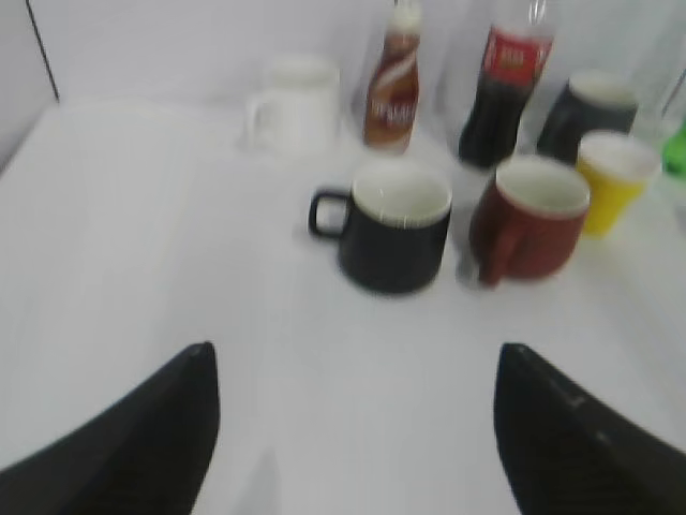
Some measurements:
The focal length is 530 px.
How wide is the white mug, for grasping purposes? In mm, please. Answer in JSON. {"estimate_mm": 98}
